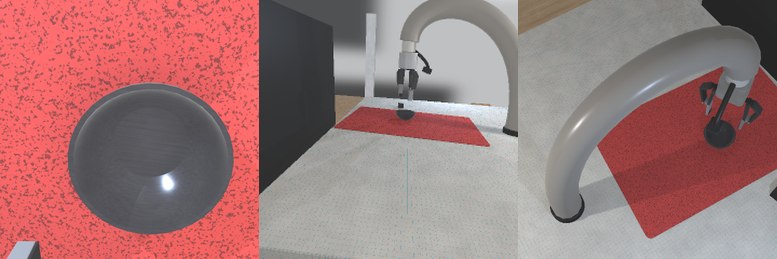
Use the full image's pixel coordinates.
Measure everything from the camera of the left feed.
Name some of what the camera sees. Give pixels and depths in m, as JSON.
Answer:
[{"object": "bowl", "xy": [150, 158], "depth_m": 0.224}]

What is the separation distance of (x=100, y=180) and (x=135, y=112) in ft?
0.15

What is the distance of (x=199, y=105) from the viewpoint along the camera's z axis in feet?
0.60

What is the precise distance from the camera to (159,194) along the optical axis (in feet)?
0.73

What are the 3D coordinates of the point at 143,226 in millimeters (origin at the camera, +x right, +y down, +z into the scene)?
(9, 58, 208)

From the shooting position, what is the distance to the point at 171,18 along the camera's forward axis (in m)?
0.20

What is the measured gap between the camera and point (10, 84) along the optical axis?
0.22 m

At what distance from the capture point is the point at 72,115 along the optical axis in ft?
0.73

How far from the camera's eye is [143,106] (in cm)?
21.2

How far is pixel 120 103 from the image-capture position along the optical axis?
0.20m

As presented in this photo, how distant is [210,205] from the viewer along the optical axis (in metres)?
0.20

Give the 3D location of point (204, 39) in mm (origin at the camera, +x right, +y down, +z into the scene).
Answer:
(44, -52, 201)
